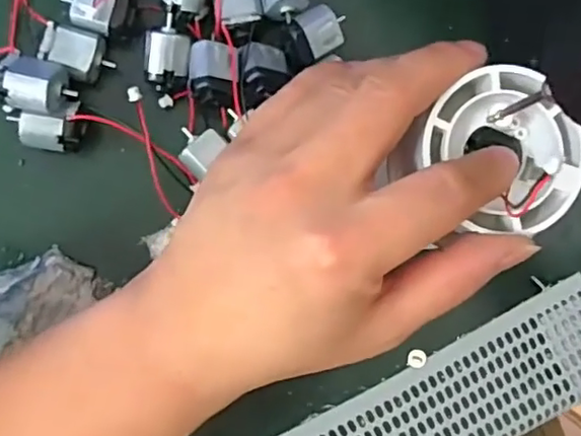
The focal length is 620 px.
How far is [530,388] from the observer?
0.892 feet

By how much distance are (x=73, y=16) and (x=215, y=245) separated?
0.396 ft

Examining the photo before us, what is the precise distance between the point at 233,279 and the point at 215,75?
0.315ft

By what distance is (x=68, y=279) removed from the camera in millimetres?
257

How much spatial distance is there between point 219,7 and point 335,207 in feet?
0.409

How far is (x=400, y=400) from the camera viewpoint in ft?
0.884

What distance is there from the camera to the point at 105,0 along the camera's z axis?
24.4cm

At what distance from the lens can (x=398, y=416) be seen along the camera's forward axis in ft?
0.882

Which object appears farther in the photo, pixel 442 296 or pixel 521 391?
pixel 521 391

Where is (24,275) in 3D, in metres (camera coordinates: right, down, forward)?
(-0.105, 0.023, 0.254)

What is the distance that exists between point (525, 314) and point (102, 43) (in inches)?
8.46

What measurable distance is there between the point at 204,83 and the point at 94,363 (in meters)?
0.110

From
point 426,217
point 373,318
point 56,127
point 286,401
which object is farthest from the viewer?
point 286,401

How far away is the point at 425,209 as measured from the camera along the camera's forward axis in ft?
0.525

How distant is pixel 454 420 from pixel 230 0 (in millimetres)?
203

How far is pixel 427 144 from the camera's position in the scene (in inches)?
7.33

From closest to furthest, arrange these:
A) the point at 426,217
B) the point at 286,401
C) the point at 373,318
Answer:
the point at 426,217, the point at 373,318, the point at 286,401

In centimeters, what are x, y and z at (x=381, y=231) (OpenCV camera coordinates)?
(2.3, 0.4, 15.7)

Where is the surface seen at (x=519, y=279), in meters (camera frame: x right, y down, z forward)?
(0.104, 0.028, 0.273)

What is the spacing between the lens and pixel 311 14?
24.9 centimetres

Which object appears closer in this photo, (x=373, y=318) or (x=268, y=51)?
(x=373, y=318)

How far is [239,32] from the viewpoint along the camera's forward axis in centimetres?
25.2

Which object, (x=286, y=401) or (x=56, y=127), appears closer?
(x=56, y=127)
